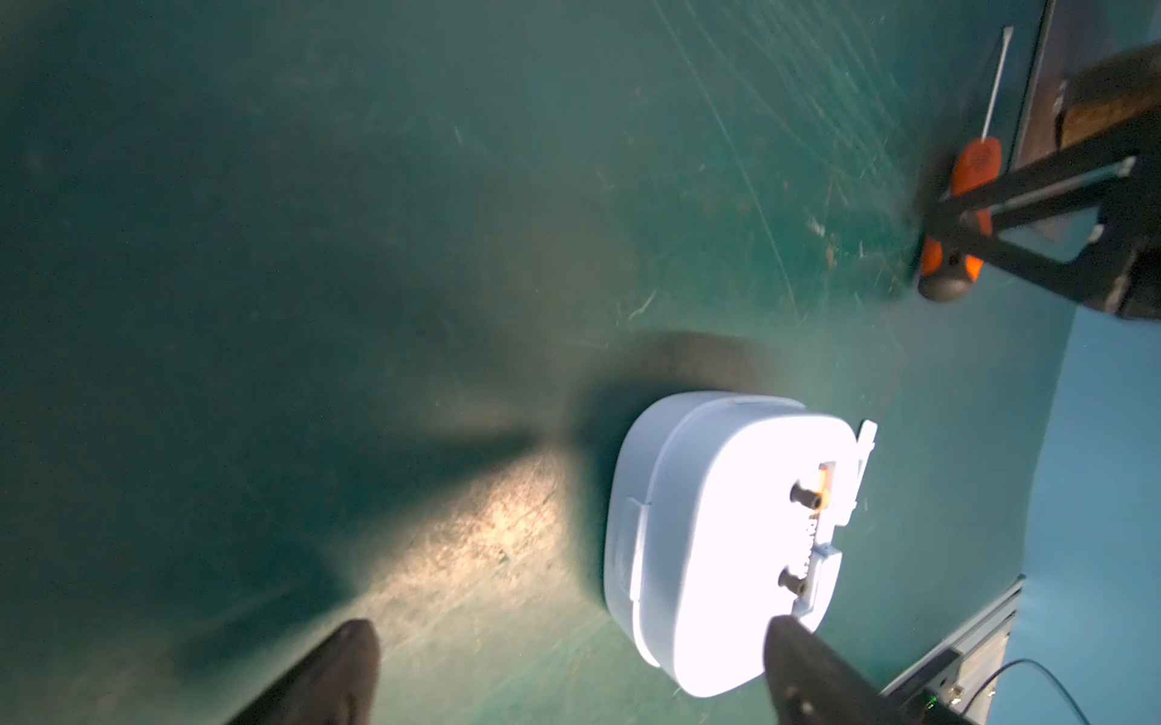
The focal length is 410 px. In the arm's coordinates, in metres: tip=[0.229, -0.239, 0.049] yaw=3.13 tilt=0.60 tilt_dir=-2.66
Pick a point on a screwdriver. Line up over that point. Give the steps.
Screwdriver: pixel (949, 270)
Going straight down, the gripper lands at: (512, 541)
Gap right in the picture: about 0.238 m
Gap up in the picture: about 0.083 m
Picture right, in the arm's axes = (cos(yaw), sin(yaw)) = (cos(3.13), sin(3.13)) = (-1.000, 0.012)
Picture up, in the arm's axes = (-sin(yaw), cos(yaw)) = (-0.012, -1.000)
Move = gap right * picture right + gap up * picture up = 0.238 * (-1.000, 0.012) + 0.083 * (-0.012, -1.000) = (-0.239, -0.080) m
New position = tip + move = (0.229, -0.239) + (-0.239, -0.080) = (-0.010, -0.319) m
Distance to move = sqrt((-0.239)^2 + (-0.080)^2) = 0.252 m
Lined up to begin with (within 0.02 m)? 0.252 >= 0.02, so no
